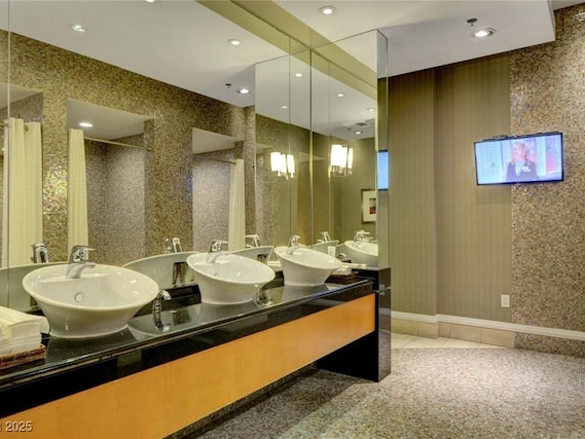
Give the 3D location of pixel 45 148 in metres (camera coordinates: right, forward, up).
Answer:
(-1.14, 1.92, 0.33)

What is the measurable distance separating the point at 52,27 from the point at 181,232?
120 centimetres

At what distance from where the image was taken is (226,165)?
2.80 metres

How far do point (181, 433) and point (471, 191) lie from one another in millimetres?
3357

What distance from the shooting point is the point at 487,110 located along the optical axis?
399 centimetres

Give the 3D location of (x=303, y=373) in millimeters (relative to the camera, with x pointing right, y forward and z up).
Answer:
(93, 3323, -1255)

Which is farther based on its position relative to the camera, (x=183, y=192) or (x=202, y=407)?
(x=183, y=192)

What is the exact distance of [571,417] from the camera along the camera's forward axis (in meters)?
2.50

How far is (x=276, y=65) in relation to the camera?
3186 millimetres

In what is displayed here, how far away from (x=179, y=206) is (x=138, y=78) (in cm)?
74

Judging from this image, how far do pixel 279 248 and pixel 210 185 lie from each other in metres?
0.83

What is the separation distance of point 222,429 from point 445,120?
354 centimetres

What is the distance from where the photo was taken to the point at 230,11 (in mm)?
2738

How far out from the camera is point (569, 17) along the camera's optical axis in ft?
11.5

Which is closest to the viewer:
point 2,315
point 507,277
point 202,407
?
point 2,315

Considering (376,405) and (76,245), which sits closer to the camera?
(76,245)

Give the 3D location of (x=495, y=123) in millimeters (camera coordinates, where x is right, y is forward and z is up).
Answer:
(1983, 3944, 936)

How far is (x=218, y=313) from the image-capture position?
79.9 inches

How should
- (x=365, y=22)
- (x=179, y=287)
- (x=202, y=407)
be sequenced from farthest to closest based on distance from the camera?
1. (x=365, y=22)
2. (x=179, y=287)
3. (x=202, y=407)

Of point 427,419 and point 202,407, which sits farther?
point 427,419

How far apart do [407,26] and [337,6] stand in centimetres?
63

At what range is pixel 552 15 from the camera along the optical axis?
3.19 m

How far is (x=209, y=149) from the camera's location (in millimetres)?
2660
